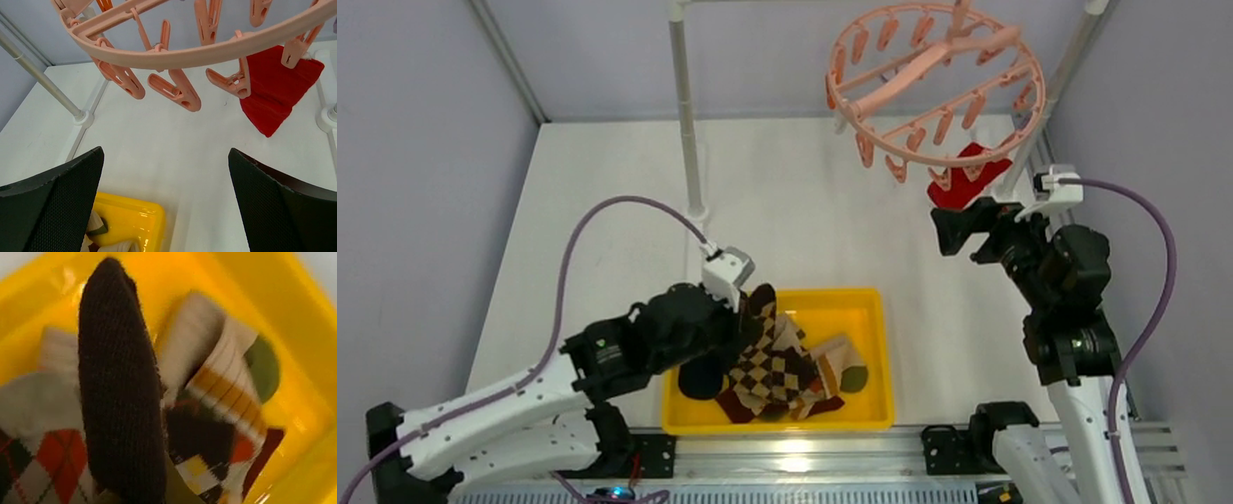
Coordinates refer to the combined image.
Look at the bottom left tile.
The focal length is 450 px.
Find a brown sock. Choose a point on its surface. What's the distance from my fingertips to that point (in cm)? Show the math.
Where the fingertips would meet: at (146, 459), depth: about 14.9 cm
Brown sock: at (121, 391), depth: about 8.9 cm
Forward = object depth - fingertip depth = 8.9 - 14.9 = -6.0 cm
Right of the fingertips: about -0.4 cm
Down from the fingertips: about -2.1 cm
Distance = sqrt(forward^2 + right^2 + down^2) = sqrt((-6.0)^2 + (-0.4)^2 + (-2.1)^2) = 6.4 cm
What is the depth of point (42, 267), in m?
0.266
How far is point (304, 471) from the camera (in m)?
0.342
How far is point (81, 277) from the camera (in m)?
0.315
